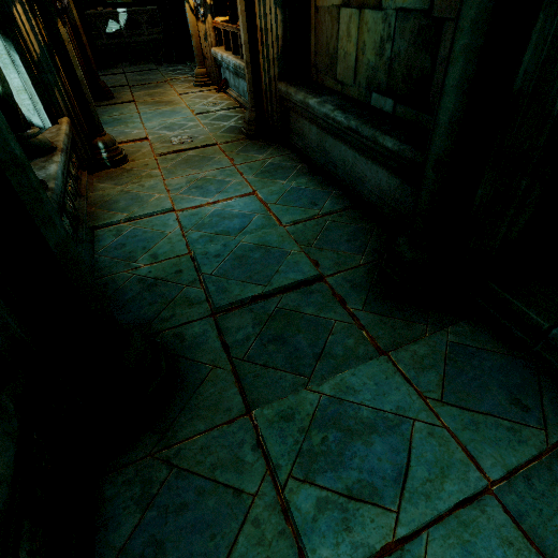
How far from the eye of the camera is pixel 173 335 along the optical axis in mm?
2649

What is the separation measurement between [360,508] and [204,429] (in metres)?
0.96

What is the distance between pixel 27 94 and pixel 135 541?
444 cm

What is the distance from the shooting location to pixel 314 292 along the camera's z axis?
294 centimetres

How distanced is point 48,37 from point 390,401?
5.43m

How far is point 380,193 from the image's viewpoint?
376cm

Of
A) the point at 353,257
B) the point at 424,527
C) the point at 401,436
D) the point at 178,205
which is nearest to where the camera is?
the point at 424,527

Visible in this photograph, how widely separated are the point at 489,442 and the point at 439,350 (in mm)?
627

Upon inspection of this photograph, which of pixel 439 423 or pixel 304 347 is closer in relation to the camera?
pixel 439 423

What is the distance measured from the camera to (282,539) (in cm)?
166

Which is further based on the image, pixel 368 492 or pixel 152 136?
pixel 152 136

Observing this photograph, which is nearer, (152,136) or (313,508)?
(313,508)

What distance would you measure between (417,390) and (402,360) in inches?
9.0

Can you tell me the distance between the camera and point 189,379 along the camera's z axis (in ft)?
7.71

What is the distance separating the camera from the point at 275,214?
12.7ft

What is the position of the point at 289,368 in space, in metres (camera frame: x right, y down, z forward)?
(0.07, 0.62, 2.39)

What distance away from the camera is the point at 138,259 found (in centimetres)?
340

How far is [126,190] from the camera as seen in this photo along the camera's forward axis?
445 centimetres

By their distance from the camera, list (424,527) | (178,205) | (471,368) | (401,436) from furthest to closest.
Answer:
(178,205) → (471,368) → (401,436) → (424,527)

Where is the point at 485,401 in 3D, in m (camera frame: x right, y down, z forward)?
(1.25, 0.74, 2.04)

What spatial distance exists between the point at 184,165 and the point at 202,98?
3777 millimetres

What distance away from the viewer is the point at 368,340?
252 centimetres

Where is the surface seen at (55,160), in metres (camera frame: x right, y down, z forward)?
(-2.12, -1.13, 3.32)
